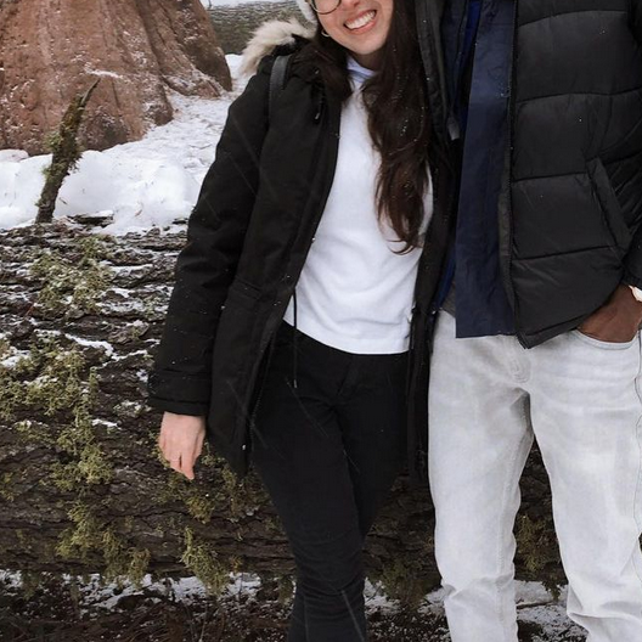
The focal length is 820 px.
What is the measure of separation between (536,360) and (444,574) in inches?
22.7

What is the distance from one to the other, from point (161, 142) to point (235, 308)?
83.2 inches

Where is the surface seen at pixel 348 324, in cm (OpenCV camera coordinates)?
(6, 0, 175)

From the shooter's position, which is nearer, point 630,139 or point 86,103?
point 630,139

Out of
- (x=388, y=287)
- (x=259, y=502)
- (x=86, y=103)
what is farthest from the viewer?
(x=86, y=103)

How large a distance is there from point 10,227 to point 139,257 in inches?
27.1

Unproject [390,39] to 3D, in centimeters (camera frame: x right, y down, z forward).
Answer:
(14, -57, 161)

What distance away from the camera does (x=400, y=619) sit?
2.90 m

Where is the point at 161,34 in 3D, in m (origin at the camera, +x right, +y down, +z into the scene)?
(-0.76, -1.37, 3.87)

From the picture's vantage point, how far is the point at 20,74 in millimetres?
3646

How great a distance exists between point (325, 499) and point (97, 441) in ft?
2.72

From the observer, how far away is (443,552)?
1.87m

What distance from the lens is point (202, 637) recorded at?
2884mm

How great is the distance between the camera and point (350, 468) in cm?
187

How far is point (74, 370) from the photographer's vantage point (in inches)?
94.7

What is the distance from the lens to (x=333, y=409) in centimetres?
183

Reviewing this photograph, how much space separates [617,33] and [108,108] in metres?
2.79

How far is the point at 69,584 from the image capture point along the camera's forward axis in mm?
3070

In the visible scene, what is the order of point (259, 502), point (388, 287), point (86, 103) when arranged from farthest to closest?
point (86, 103) → point (259, 502) → point (388, 287)

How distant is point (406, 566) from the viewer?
7.84 feet

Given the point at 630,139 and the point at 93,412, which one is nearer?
the point at 630,139

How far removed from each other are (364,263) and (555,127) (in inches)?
19.3

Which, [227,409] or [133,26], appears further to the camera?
[133,26]
